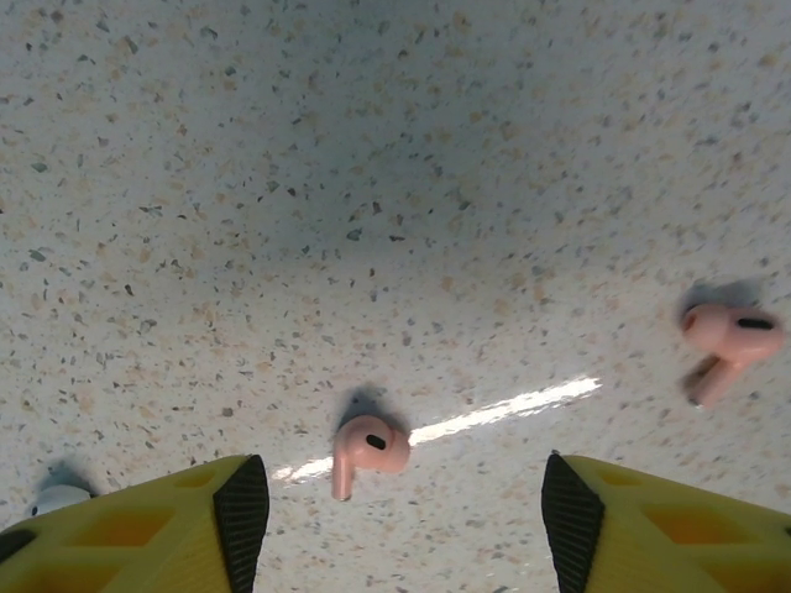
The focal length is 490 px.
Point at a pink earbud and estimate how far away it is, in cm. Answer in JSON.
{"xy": [368, 449], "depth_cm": 13.8}
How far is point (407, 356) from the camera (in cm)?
14.5
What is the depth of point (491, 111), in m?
0.127
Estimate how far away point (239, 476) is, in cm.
8.1
